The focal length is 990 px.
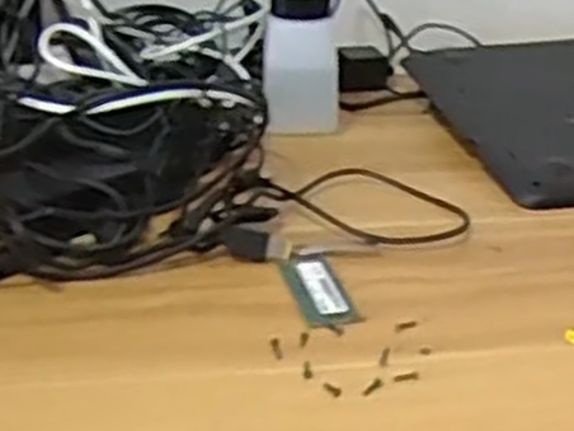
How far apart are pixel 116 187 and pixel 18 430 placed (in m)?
0.174

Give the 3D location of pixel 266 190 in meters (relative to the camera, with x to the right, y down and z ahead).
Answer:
(-0.012, -0.015, 0.594)

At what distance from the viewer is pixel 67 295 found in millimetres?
508

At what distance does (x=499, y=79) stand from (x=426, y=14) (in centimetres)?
18.4

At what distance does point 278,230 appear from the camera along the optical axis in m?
0.582

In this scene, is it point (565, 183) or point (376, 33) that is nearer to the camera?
point (565, 183)

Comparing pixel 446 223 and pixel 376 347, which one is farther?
pixel 446 223

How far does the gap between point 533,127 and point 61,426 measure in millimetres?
396

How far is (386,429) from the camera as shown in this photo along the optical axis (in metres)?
0.410

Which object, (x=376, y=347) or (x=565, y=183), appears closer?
(x=376, y=347)

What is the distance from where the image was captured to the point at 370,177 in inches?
25.13

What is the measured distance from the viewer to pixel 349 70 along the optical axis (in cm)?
79.3

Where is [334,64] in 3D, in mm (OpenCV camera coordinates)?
(34, -109, 709)

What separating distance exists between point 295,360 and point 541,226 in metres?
0.206

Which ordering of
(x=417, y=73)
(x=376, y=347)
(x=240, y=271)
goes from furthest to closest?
(x=417, y=73) → (x=240, y=271) → (x=376, y=347)

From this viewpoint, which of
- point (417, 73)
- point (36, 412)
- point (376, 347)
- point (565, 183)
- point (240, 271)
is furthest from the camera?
point (417, 73)

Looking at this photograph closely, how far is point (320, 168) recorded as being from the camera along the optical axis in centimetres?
66.3

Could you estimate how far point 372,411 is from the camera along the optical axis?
1.378 feet

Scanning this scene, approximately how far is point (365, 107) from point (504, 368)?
0.361 m

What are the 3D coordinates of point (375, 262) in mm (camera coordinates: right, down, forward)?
(48, 25, 535)

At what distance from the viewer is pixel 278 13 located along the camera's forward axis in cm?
70.4

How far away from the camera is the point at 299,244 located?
55.6 cm

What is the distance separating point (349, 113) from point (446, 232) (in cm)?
21.2
